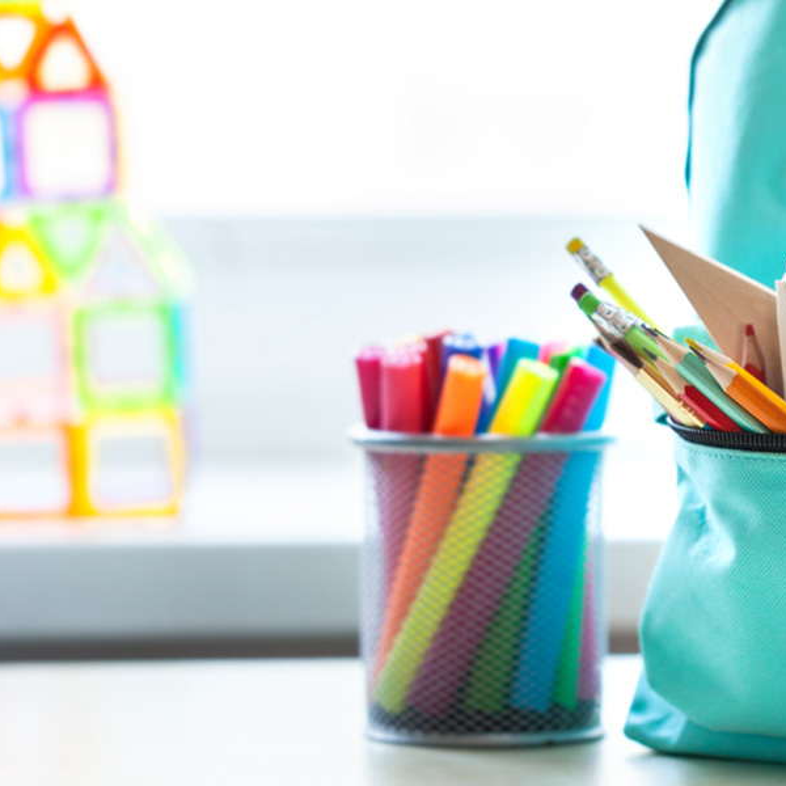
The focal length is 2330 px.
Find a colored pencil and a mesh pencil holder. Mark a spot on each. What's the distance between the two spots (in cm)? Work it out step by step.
Colored pencil: at (653, 384), depth ≈ 77.2 cm
Mesh pencil holder: at (482, 588), depth ≈ 84.0 cm
Offset across the image ≈ 9.5 cm
Depth offset = 84.0 − 77.2 = 6.8 cm
Total distance = √(offset across the image² + depth offset²) = √(9.5² + 6.8²) = 11.7 cm
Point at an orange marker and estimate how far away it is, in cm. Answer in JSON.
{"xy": [434, 493], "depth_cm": 84.2}
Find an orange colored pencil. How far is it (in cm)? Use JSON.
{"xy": [751, 393], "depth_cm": 75.8}
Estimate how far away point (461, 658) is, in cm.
84.4
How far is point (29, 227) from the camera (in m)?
1.09
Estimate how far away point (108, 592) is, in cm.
103.9
